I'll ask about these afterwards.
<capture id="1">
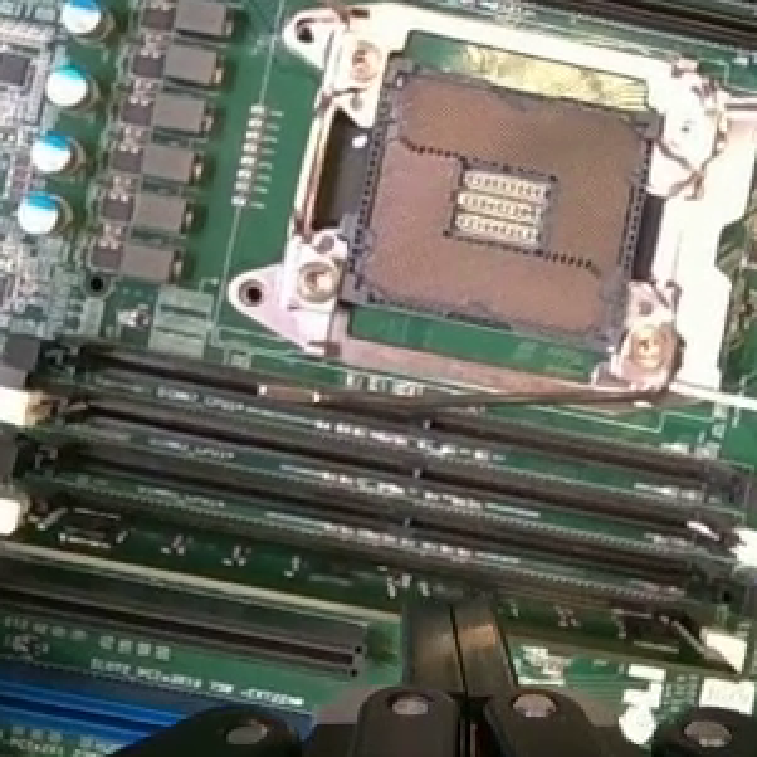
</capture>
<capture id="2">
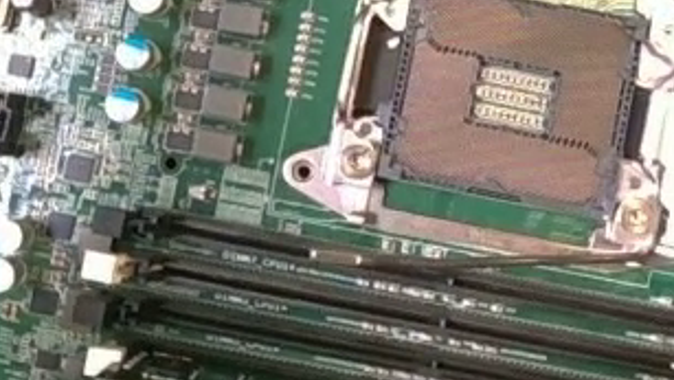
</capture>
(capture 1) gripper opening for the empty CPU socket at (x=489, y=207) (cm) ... 6
